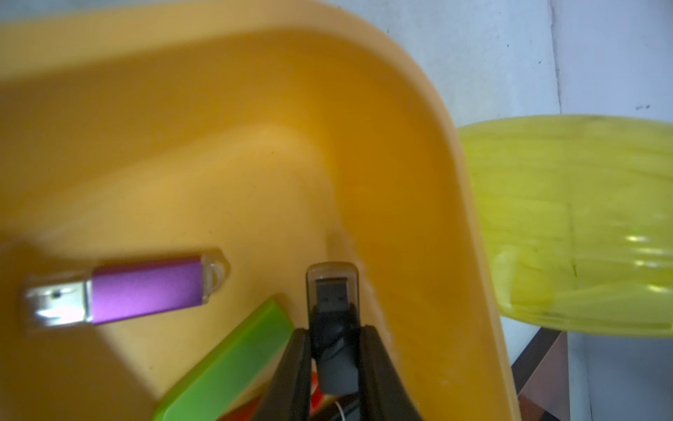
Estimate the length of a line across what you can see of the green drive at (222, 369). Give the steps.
Physical span: about 2.1 cm
Endpoints: (208, 354), (242, 391)
Span in pixels = sqrt((242 - 208)^2 + (391 - 354)^2) = 50 px
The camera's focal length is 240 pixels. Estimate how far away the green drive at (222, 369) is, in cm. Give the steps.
Depth = focal length * physical span / span in pixels = 240 * 2.1 / 50 = 10.1 cm
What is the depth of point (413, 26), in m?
0.148
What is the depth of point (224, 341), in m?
0.102
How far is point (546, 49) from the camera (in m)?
0.233
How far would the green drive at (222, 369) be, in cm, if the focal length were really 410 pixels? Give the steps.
Depth = focal length * physical span / span in pixels = 410 * 2.1 / 50 = 17.2 cm
